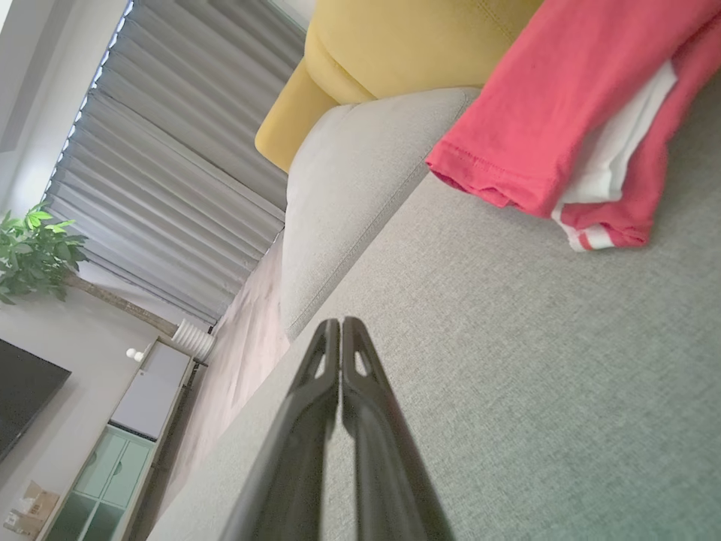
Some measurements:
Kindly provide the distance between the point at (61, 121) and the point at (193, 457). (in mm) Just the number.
3162
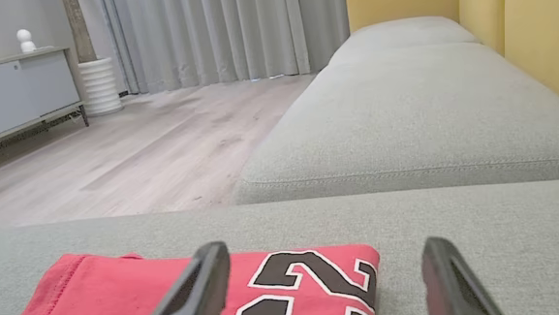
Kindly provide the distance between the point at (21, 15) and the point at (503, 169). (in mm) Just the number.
3370
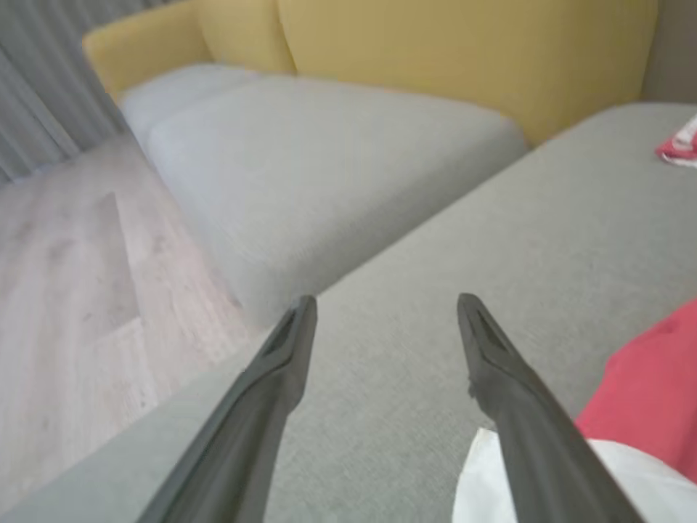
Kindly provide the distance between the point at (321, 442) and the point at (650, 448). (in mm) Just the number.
174
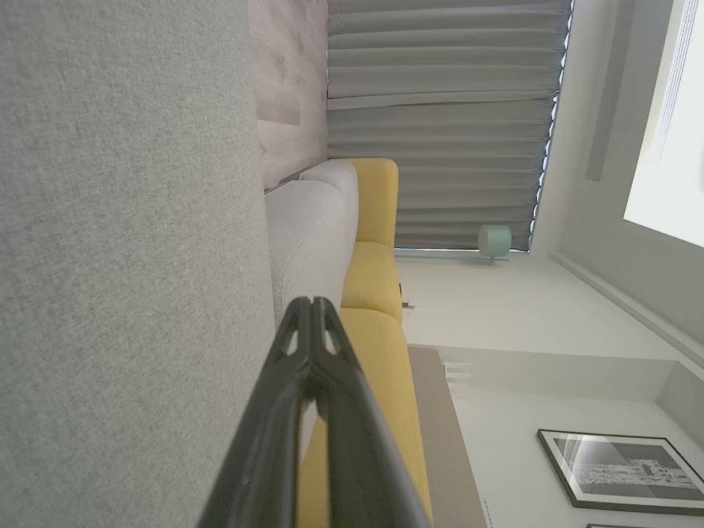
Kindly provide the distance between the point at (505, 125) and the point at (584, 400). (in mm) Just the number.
2447
